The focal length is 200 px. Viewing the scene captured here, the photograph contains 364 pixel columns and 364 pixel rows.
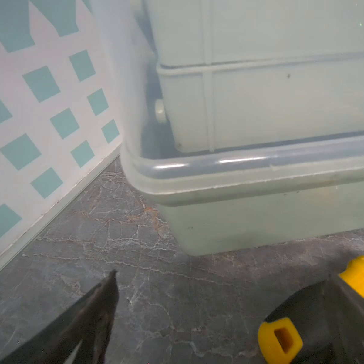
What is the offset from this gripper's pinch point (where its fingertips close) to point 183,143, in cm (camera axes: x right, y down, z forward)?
(-1.7, -6.6, 0.5)

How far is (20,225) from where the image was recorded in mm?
262

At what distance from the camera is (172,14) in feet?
0.221

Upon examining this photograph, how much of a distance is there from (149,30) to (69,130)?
266 mm

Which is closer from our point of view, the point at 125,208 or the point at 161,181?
the point at 161,181

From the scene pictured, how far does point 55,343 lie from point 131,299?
11.0 centimetres

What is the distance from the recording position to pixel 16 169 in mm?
275

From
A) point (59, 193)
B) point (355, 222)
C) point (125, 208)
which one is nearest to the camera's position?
point (355, 222)

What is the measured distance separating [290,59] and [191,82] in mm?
42

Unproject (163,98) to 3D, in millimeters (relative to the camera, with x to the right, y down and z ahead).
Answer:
(-7, -33, 87)

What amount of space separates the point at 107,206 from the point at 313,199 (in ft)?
0.681

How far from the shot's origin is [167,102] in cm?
8.8

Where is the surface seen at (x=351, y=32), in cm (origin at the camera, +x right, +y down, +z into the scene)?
(6.7, -5.6, 6.8)

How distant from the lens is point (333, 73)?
7.8cm

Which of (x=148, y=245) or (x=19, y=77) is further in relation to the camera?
(x=19, y=77)

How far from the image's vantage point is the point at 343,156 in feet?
0.257

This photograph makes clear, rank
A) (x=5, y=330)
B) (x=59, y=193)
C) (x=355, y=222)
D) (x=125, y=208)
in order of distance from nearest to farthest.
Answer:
1. (x=355, y=222)
2. (x=5, y=330)
3. (x=125, y=208)
4. (x=59, y=193)

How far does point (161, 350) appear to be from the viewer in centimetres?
14.7

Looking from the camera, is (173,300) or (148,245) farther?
(148,245)

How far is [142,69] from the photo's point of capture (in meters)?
0.079

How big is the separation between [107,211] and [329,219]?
212 millimetres

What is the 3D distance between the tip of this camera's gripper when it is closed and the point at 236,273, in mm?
79

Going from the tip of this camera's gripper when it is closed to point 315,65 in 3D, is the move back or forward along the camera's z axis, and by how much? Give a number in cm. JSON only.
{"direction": "back", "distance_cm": 1.8}

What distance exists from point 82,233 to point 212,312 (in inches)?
5.76

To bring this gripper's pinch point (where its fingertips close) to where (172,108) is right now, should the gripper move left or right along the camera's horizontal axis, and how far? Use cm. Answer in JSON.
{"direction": "left", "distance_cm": 2.2}

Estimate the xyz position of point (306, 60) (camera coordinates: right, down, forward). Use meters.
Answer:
(0.052, -0.047, 0.075)

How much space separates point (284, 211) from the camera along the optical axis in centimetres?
11.5
